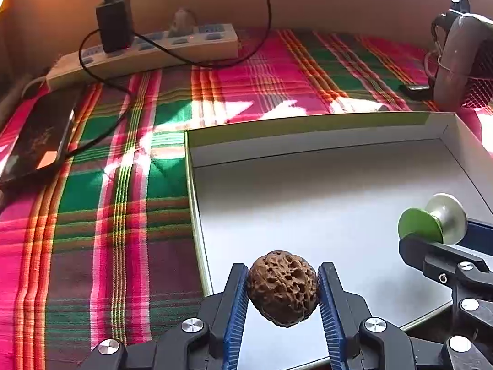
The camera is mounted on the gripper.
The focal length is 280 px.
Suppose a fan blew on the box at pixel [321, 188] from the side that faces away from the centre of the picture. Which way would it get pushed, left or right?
left
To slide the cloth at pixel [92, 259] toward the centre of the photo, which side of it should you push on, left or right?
left
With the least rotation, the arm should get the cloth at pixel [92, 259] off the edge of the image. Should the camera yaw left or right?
right
